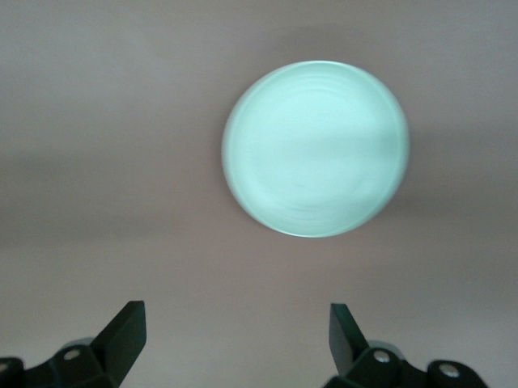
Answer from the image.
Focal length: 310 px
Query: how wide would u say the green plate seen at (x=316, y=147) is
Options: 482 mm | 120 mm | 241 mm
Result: 241 mm
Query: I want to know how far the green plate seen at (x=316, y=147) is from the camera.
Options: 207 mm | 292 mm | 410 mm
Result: 410 mm
